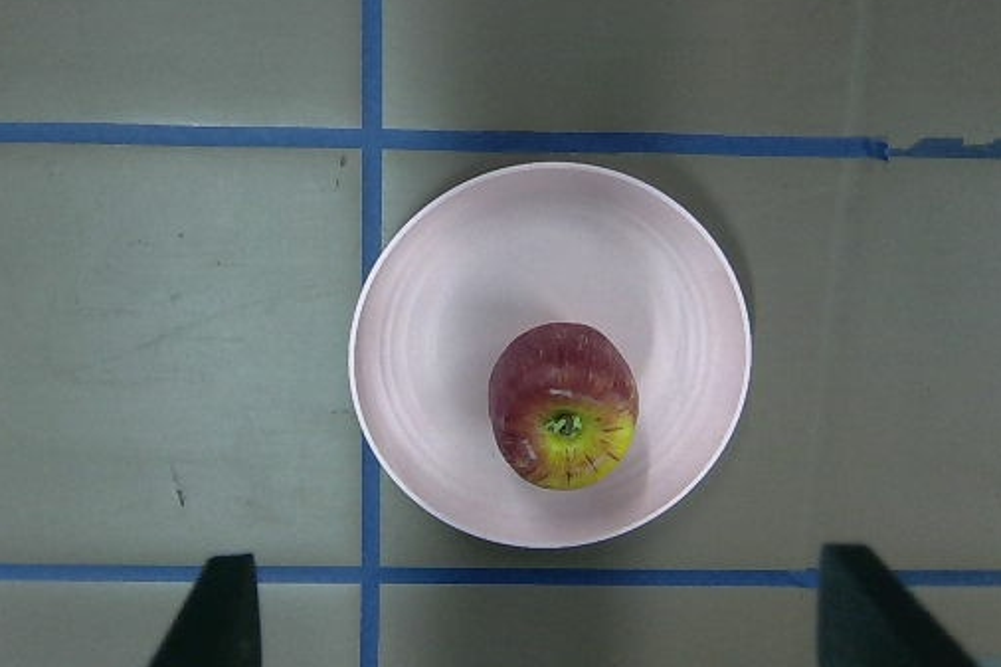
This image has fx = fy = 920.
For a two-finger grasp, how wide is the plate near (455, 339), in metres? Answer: roughly 0.200m
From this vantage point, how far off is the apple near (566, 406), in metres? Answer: roughly 0.411m
